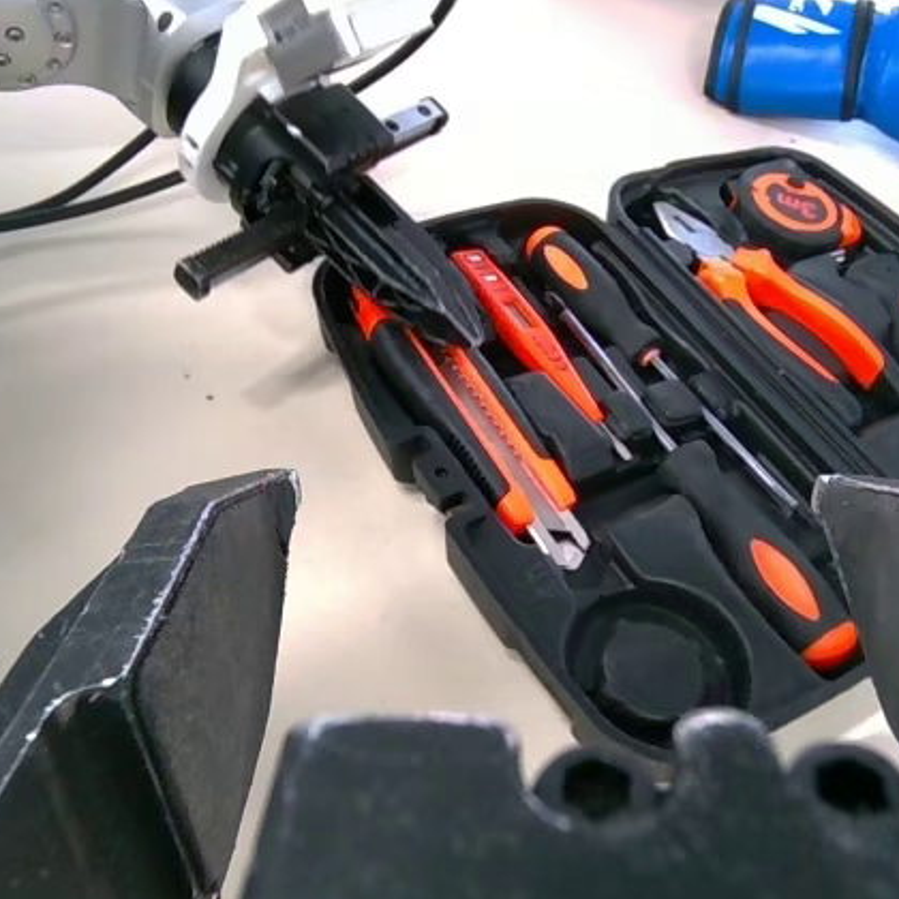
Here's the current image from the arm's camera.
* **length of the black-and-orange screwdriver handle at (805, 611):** 92 millimetres
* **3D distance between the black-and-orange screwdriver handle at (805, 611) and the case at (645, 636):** 54 millimetres
